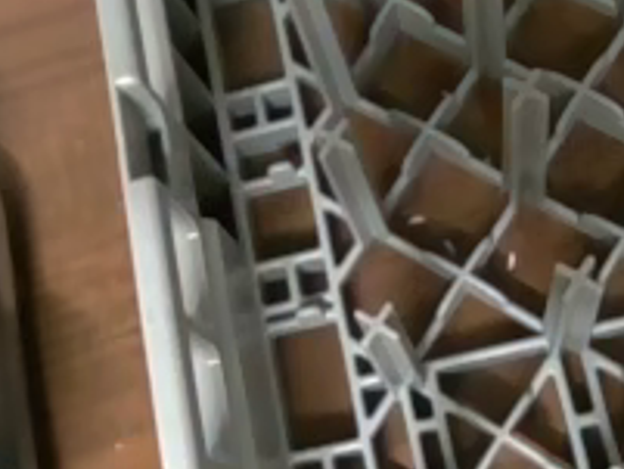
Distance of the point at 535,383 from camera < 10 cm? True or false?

false

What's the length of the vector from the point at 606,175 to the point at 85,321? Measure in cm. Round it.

around 19 cm

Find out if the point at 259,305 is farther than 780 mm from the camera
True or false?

false

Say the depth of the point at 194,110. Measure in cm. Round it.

around 35 cm

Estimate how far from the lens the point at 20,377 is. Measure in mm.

around 365 mm

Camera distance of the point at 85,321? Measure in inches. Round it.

around 15 in

